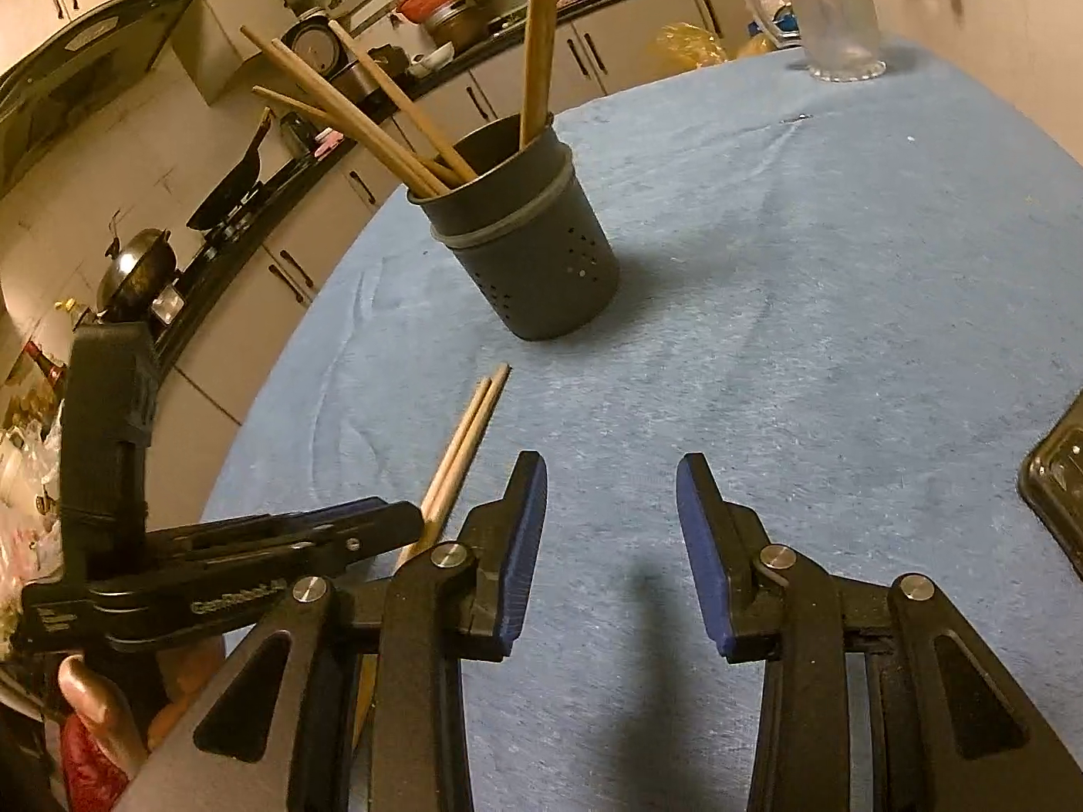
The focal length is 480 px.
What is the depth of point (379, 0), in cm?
147.8
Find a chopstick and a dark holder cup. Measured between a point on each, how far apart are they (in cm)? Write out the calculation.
Chopstick: at (443, 149), depth: about 22.1 cm
Dark holder cup: at (524, 232), depth: about 20.6 cm
Difference across the image: about 7.0 cm
Depth difference = 22.1 - 20.6 = 1.5 cm
Distance = sqrt(difference across the image^2 + depth difference^2) = sqrt(7.0^2 + 1.5^2) = 7.2 cm
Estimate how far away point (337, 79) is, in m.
1.267
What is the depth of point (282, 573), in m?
0.108
